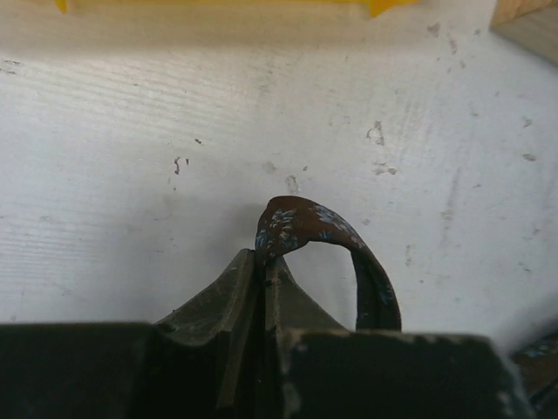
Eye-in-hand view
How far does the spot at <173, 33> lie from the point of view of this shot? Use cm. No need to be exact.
About 18cm.
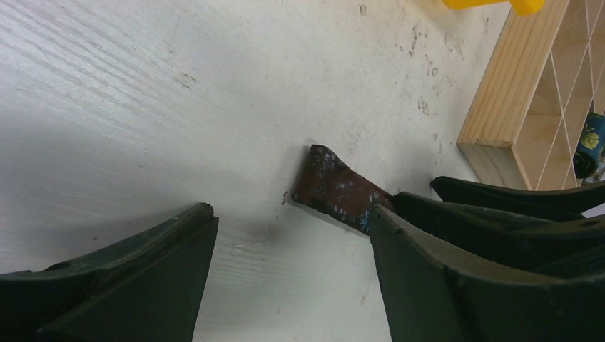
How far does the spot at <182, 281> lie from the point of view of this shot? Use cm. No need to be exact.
About 11cm.
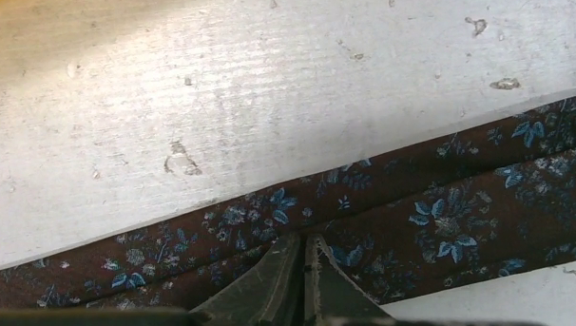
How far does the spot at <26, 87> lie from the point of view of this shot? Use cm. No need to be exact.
About 15cm.
